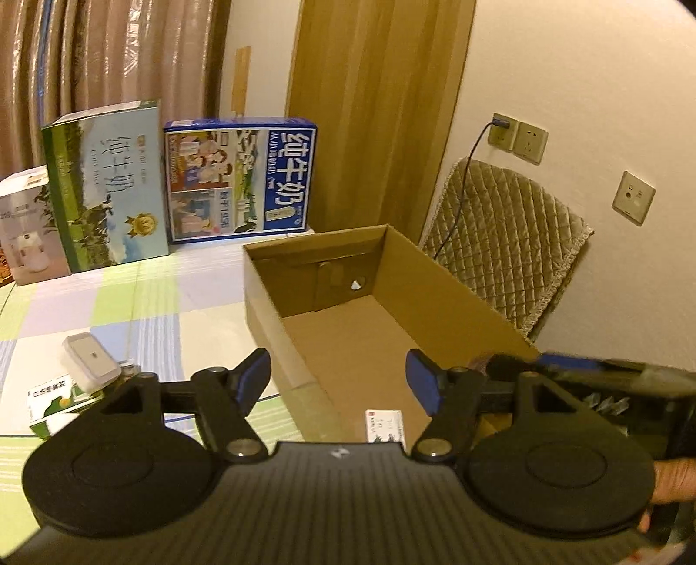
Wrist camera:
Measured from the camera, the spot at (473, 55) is 69.9 centimeters away.
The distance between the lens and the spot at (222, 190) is 54.7 centimeters.
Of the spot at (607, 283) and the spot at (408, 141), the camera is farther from the spot at (408, 141).
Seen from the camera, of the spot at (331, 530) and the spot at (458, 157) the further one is the spot at (458, 157).
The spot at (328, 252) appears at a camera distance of 42.4 centimeters.
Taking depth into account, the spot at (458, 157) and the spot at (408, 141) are 16.5 centimeters apart.
